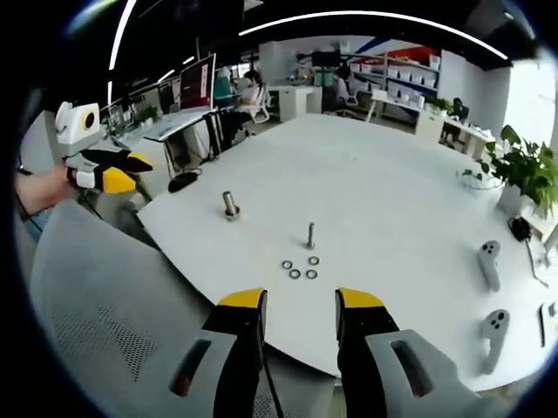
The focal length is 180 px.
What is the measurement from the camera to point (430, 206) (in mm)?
395

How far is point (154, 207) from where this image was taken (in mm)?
445

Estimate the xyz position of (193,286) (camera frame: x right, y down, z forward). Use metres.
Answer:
(-0.175, 0.136, 0.272)

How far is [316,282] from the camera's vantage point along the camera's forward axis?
10.88 inches

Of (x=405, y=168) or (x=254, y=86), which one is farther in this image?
(x=254, y=86)

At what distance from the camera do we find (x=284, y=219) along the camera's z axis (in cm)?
38.6

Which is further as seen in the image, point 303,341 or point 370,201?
point 370,201

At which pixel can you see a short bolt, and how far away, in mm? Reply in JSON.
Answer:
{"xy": [230, 205], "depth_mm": 368}

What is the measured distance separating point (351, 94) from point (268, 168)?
461.6 cm

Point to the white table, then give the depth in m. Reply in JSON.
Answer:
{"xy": [384, 174], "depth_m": 0.512}

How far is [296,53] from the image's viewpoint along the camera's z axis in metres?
4.203

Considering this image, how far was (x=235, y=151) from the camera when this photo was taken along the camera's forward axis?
68.1 cm

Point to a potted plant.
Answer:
(523,174)

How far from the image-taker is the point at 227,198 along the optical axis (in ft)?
1.171

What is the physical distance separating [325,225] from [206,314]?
0.281 metres

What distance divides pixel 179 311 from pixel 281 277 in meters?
0.194

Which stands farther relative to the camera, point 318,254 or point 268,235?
point 268,235

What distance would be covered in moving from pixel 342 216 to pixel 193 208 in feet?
1.204

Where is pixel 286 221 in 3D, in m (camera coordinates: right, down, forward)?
(-0.013, 0.026, 0.383)

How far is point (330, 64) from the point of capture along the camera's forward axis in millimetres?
3162

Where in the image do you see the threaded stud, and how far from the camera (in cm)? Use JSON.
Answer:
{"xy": [310, 235], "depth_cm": 30.3}
